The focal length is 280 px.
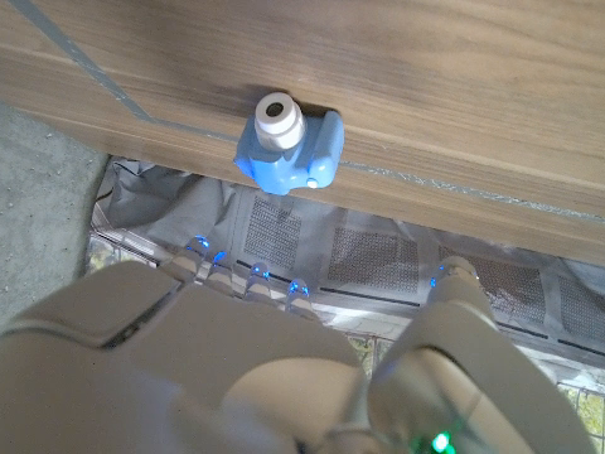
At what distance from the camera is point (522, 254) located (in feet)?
1.928

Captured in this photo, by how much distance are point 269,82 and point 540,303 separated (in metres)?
0.632

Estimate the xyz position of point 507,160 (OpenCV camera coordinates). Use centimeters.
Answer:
(16.3, -4.9, 23.2)

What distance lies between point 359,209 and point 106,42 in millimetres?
449

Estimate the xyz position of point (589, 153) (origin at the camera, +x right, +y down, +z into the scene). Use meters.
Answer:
(0.193, -0.046, 0.198)

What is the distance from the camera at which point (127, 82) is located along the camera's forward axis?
0.237m

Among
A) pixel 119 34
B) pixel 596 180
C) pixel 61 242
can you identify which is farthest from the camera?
pixel 61 242

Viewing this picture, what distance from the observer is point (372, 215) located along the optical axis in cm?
57.9

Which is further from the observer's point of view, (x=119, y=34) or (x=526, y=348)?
(x=526, y=348)

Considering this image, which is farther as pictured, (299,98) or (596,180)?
(596,180)

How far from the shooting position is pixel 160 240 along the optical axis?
0.511 meters

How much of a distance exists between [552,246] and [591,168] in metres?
0.376

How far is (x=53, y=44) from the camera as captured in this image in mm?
203

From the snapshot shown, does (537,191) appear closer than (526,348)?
Yes

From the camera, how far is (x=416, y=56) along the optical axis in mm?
144

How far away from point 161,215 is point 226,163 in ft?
0.637

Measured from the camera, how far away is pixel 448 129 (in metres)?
0.203

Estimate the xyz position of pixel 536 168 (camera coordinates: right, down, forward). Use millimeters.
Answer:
(189, -43, 235)

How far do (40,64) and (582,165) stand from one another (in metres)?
0.442

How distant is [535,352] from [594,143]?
49.2cm

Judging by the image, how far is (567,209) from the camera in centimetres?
31.7

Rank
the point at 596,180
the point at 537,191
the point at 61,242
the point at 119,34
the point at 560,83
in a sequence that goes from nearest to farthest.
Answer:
the point at 560,83, the point at 119,34, the point at 596,180, the point at 537,191, the point at 61,242

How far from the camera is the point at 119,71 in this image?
8.67 inches
